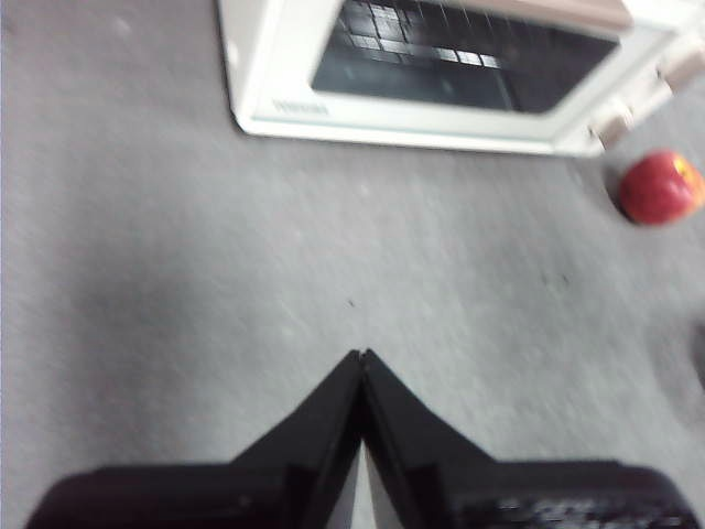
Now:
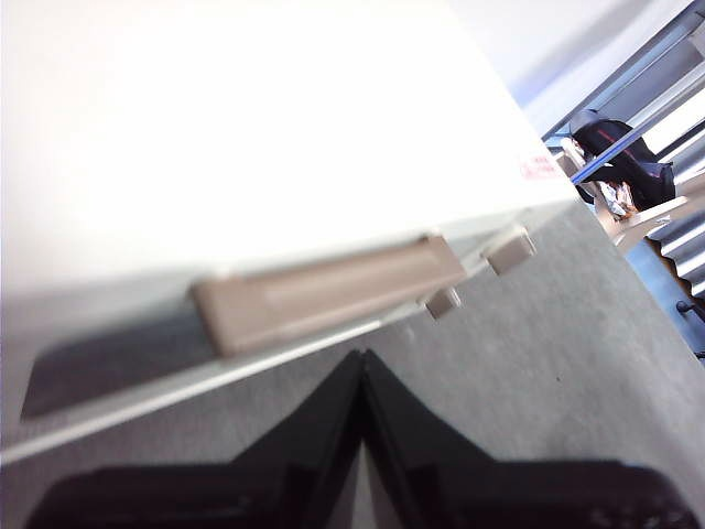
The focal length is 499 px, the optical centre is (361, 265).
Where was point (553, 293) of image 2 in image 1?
out of view
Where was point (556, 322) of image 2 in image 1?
out of view
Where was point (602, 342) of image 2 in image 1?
out of view
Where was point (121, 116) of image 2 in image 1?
out of view
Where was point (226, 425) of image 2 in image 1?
[418, 186]
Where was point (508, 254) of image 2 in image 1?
[687, 64]
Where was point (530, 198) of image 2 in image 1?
out of view
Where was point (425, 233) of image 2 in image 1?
out of view
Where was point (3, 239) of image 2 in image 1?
out of view
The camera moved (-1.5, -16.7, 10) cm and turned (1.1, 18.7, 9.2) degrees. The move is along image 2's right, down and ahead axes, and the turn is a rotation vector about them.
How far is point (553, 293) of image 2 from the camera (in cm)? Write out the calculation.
In image 1: out of view, so can't triangulate
Depth ≈ 66.4 cm
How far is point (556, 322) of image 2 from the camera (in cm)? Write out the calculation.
In image 1: out of view, so can't triangulate
Depth ≈ 63.4 cm
